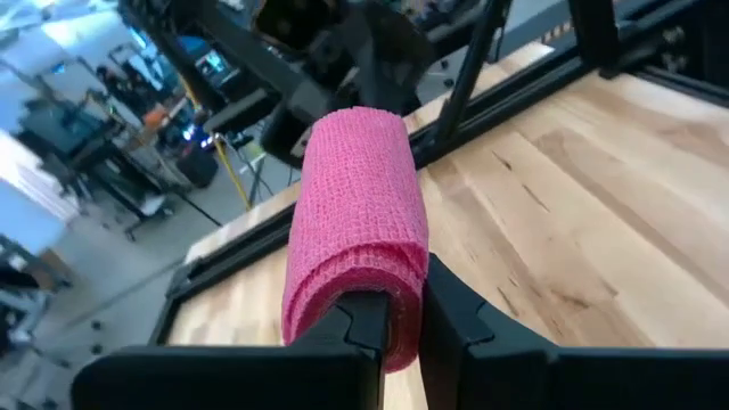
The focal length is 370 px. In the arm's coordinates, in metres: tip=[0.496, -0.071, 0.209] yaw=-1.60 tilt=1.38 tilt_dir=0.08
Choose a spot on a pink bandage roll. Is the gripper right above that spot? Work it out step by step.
Pink bandage roll: pixel (358, 239)
Going straight down, the gripper lands at: (401, 272)
Gap right in the picture ≈ -0.001 m
Gap up in the picture ≈ -0.010 m, after correcting for the viewing angle (in raw pixels, the point is above the landing spot)
Picture right, in the arm's axes = (cos(yaw), sin(yaw)) = (cos(-1.60), sin(-1.60)) = (-0.029, -1.000)
Picture up, in the arm's axes = (-sin(yaw), cos(yaw)) = (1.000, -0.029)
Move = gap right × picture right + gap up × picture up = -0.001 × (-0.029, -1.000) + (-0.010) × (1.000, -0.029) = (-0.010, 0.001) m
New position = tip + move = (0.496, -0.071) + (-0.010, 0.001) = (0.486, -0.070) m
Distance to move = √((-0.010)² + 0.001²) = 0.010 m
Lined up (within 0.02 m)? 0.010 < 0.02, so yes
